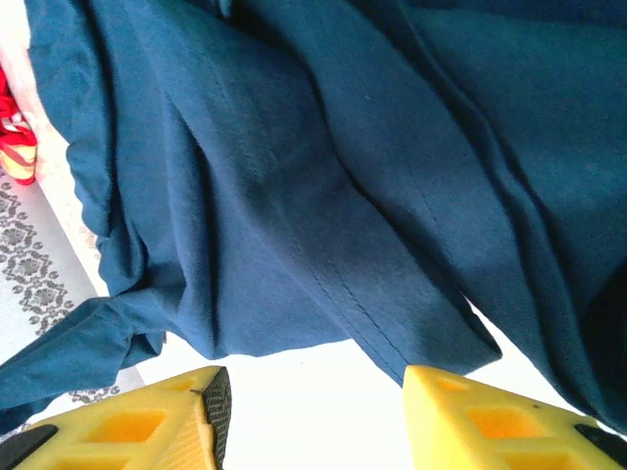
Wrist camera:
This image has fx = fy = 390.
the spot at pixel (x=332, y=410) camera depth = 0.21 metres
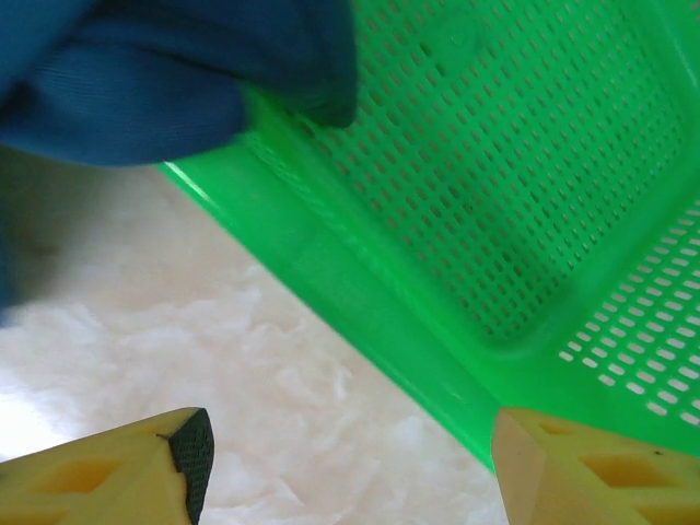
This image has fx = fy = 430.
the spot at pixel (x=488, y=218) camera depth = 0.23 metres
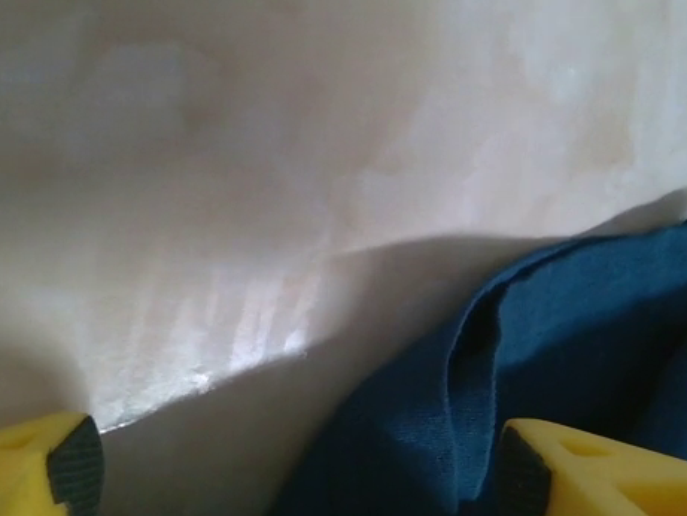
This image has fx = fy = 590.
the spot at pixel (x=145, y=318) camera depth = 0.09 metres
